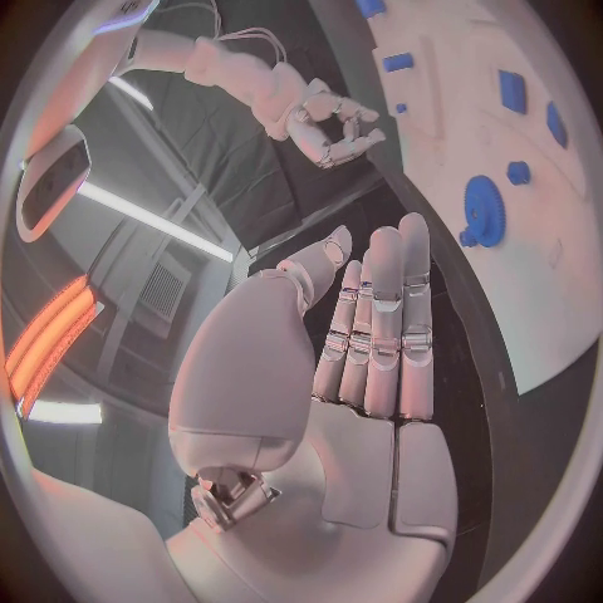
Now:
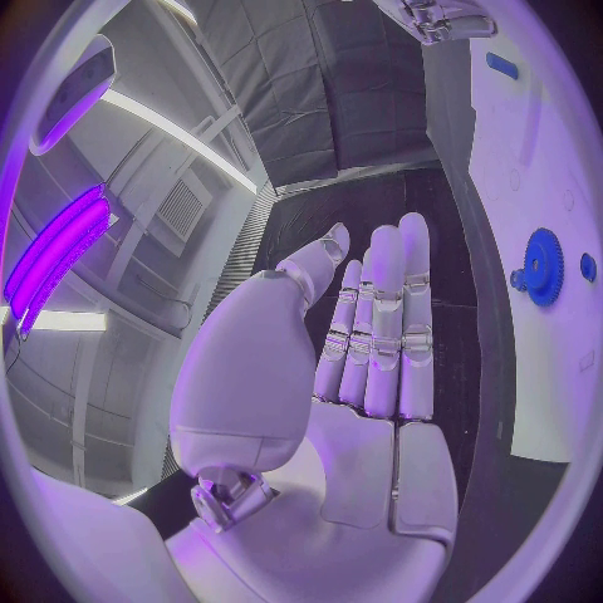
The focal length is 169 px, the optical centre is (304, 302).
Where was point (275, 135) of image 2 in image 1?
[240, 202]
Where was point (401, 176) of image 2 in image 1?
[358, 204]
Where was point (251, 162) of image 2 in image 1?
[223, 233]
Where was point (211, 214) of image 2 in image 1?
[192, 290]
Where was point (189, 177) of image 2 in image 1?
[166, 260]
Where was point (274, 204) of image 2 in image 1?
[250, 266]
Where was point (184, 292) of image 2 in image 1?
[176, 372]
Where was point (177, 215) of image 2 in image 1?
[159, 298]
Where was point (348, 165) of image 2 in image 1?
[309, 211]
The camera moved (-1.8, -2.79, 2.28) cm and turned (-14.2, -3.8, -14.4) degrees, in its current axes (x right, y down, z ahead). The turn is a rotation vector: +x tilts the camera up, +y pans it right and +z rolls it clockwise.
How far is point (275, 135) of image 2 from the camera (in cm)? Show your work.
Match in image 1: (240, 202)
Lens distortion: too large to triangulate
Estimated depth: about 103.6 cm
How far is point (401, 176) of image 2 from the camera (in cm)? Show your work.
Match in image 1: (358, 204)
Lens distortion: too large to triangulate
Estimated depth: about 93.4 cm
